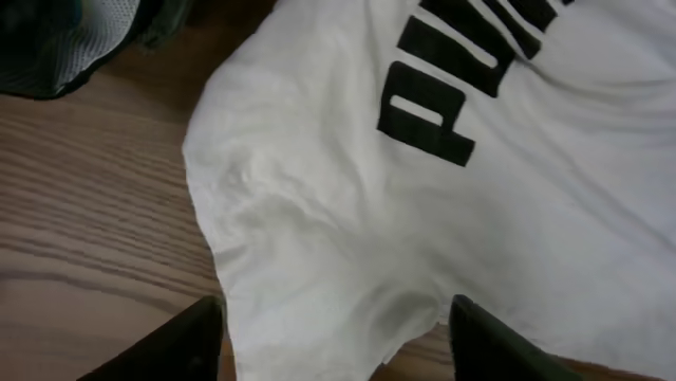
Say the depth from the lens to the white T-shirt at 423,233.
27.4cm
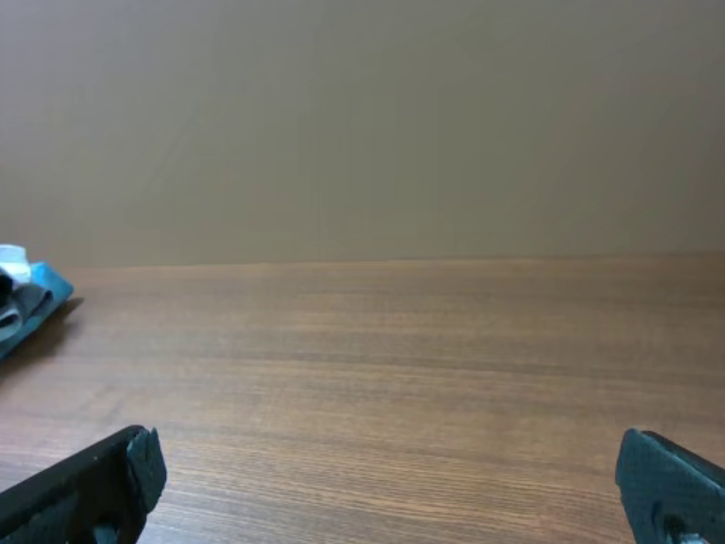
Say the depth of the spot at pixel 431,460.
33.6cm
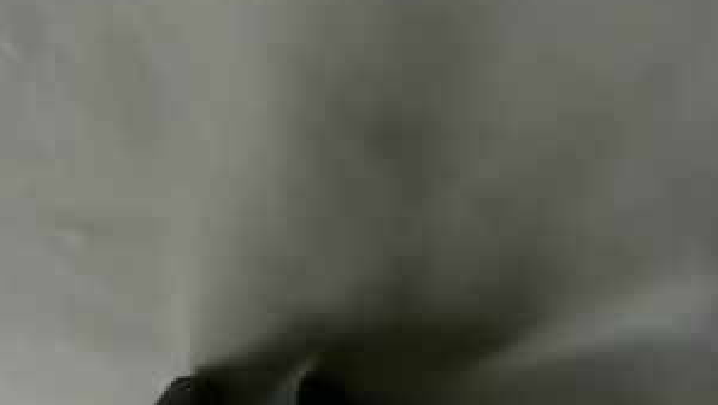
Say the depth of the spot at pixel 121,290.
10.0cm
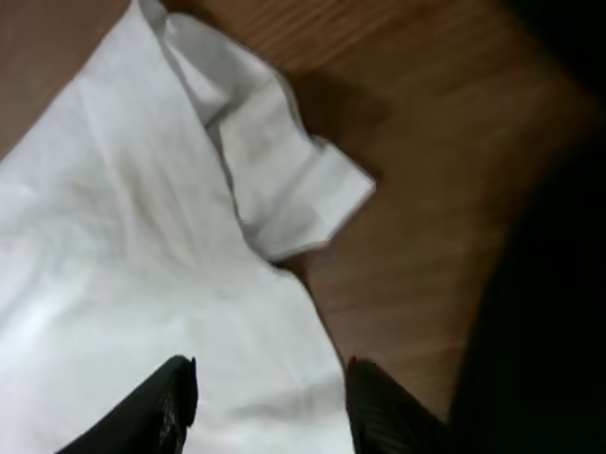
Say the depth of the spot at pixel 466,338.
17.2cm
